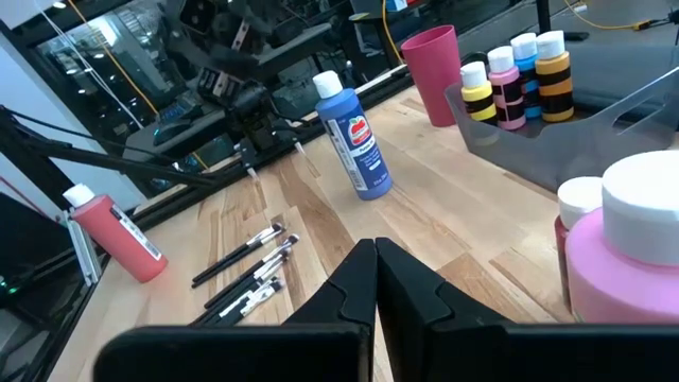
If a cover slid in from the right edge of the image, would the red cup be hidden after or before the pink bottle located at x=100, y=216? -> Before.
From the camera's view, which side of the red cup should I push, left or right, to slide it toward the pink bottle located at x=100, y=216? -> Right.
